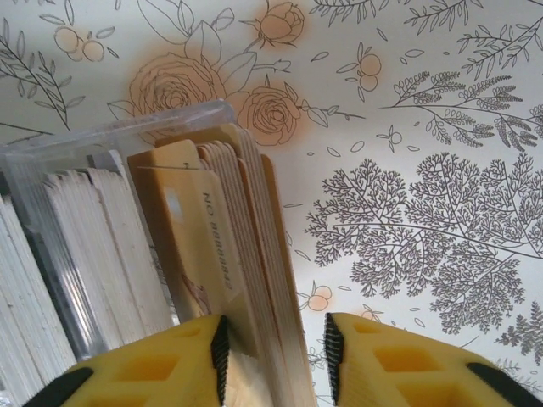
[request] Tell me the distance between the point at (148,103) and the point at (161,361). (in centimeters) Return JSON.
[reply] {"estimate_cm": 11.0}
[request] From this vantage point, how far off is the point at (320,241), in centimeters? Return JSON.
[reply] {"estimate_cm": 16.9}
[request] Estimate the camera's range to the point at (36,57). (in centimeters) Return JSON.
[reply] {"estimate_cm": 13.3}
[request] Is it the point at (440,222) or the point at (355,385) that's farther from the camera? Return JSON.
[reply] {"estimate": "point at (440,222)"}
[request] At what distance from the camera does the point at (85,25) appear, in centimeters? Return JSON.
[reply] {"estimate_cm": 13.3}
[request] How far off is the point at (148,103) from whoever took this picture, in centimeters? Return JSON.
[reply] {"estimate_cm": 14.3}
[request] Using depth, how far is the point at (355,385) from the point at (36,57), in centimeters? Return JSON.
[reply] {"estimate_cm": 16.3}
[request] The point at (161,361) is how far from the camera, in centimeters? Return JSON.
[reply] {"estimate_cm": 7.1}
